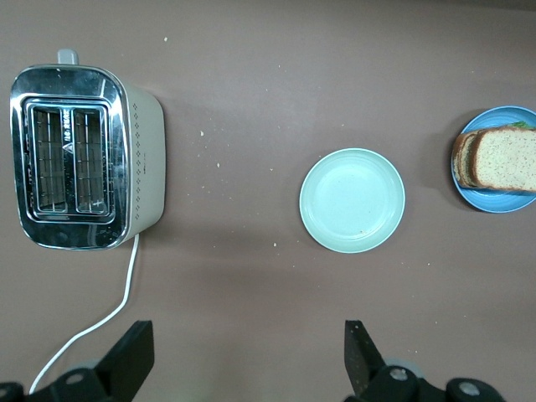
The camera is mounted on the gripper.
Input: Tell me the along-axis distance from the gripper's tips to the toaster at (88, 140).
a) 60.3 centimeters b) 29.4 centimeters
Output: b
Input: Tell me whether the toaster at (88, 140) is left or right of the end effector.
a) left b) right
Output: a
